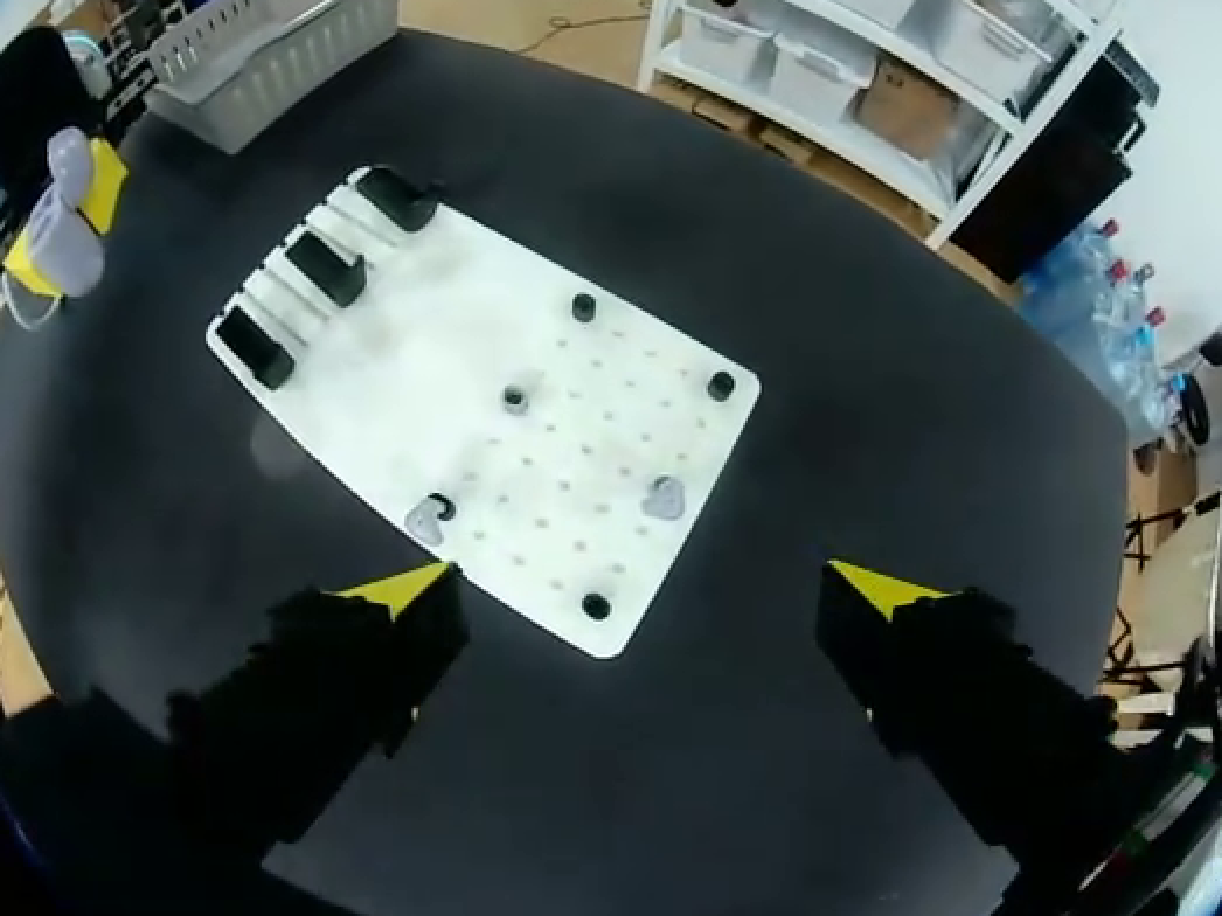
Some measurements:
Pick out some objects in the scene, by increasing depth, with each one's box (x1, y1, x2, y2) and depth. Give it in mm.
gray heart-shaped piece: [643, 477, 685, 521], 208 mm
white perforated board: [206, 171, 759, 659], 224 mm
white storage bin: [769, 30, 876, 124], 1183 mm
cardboard box: [855, 54, 958, 159], 1243 mm
white metal shelf: [657, 42, 953, 217], 1356 mm
cardboard box: [759, 124, 822, 168], 1427 mm

